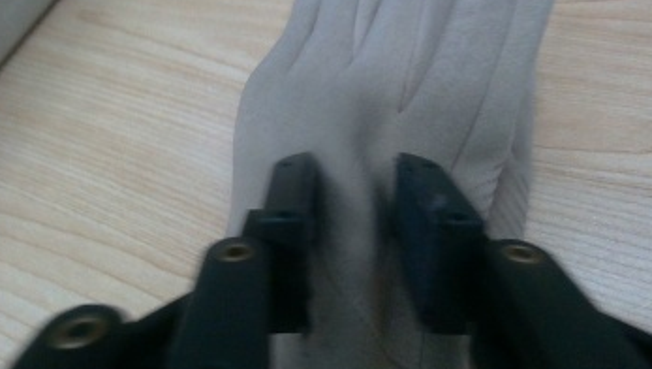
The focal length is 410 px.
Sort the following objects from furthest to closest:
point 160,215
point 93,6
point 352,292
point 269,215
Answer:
point 93,6 > point 160,215 > point 352,292 > point 269,215

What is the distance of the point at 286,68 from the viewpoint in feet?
0.498

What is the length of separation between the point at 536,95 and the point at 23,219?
0.639ft

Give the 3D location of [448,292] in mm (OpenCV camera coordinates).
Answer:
(23, 20, 79)

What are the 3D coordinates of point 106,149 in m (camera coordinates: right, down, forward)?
(-0.088, -0.014, 0.160)

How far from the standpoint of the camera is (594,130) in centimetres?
13.8

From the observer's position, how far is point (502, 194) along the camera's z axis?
109 millimetres

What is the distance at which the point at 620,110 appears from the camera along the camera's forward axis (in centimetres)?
14.0

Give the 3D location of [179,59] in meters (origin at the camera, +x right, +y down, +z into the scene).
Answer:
(-0.065, -0.055, 0.177)

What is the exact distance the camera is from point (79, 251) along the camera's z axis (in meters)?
0.142

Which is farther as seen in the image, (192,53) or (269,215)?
(192,53)

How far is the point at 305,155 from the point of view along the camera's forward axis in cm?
10.3

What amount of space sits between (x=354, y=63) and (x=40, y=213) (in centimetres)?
12.9

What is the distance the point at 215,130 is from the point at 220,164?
0.016 metres

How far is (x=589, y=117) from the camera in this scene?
141mm

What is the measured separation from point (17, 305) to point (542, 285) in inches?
6.20

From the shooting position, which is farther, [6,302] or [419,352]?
[6,302]

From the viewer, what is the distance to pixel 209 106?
0.534 feet

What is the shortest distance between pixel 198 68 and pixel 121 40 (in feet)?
0.154

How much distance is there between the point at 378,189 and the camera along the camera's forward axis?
0.108 meters

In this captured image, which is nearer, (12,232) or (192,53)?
(12,232)

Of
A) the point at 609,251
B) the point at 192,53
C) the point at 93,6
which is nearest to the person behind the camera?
the point at 609,251

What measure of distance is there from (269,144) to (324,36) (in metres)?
0.054
